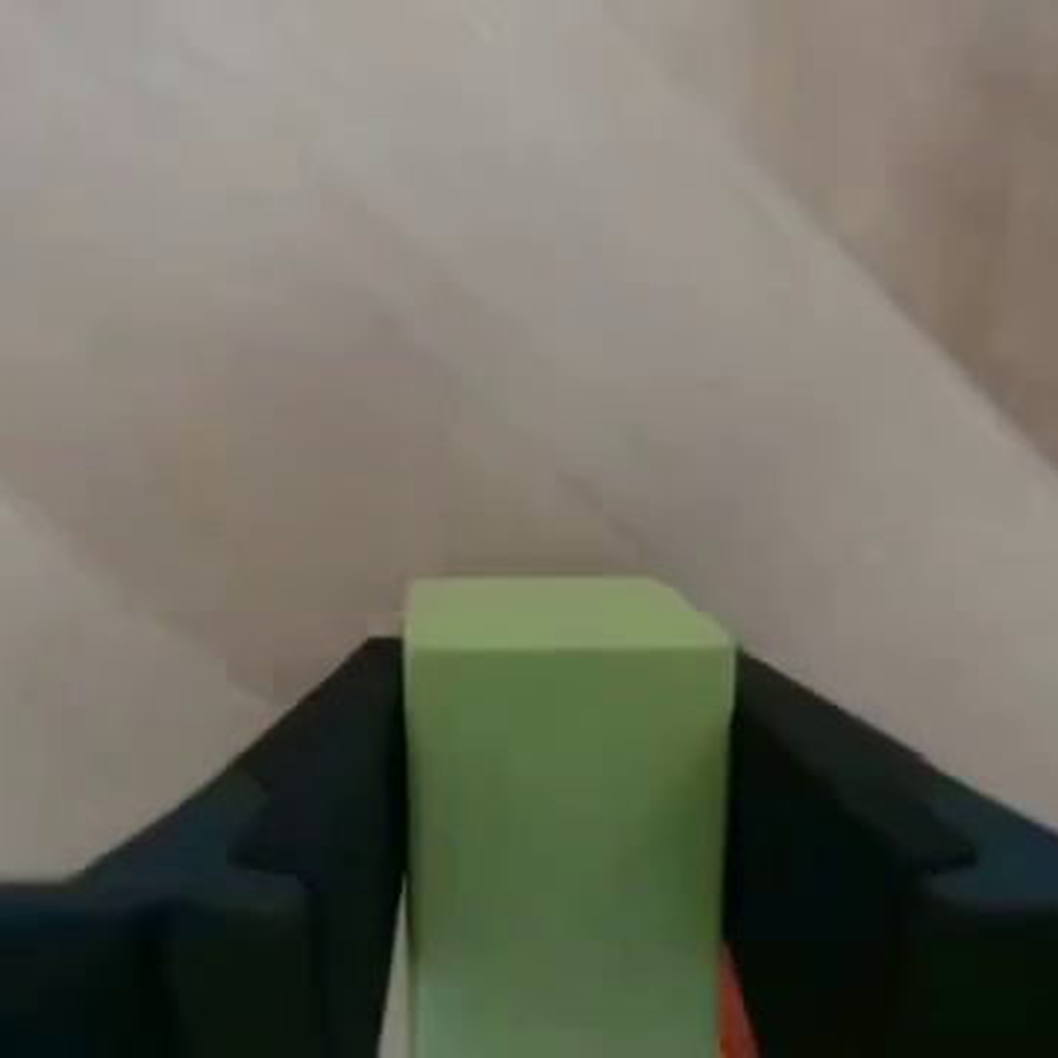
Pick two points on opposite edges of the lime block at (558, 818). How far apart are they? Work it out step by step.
Actual size ~ 2.9 cm
Edge pixels: (411, 822), (728, 815)
Size in the image = sqrt((728 - 411)**2 + (822 - 815)**2) = 317 px
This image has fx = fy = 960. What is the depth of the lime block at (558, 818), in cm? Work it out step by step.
Depth = focal length * actual size / size in the image = 960 * 2.9 / 317 = 8.8 cm
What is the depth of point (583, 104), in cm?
11.6
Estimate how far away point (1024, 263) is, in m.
0.124
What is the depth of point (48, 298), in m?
0.111
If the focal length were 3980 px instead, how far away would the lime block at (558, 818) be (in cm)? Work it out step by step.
Depth = focal length * actual size / size in the image = 3980 * 2.9 / 317 = 36.4 cm
